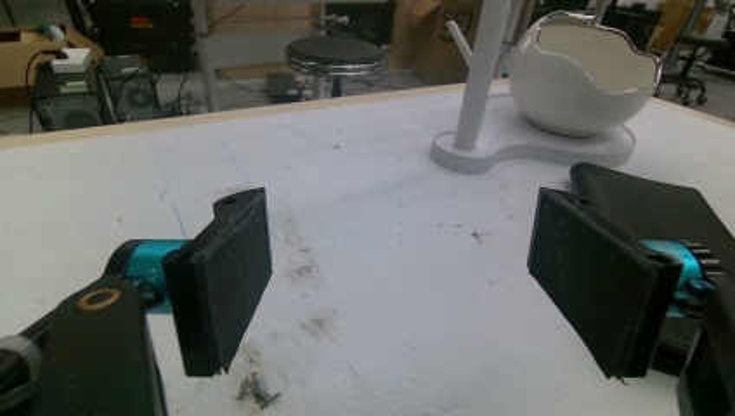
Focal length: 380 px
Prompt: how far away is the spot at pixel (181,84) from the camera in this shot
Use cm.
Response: 215.3 cm

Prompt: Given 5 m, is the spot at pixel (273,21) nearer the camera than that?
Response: Yep

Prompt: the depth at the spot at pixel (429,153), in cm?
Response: 35.6 cm

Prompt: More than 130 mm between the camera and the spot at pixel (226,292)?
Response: Nope

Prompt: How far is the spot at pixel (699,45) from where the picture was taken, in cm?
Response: 299.5 cm

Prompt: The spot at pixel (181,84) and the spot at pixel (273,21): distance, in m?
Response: 0.648 m

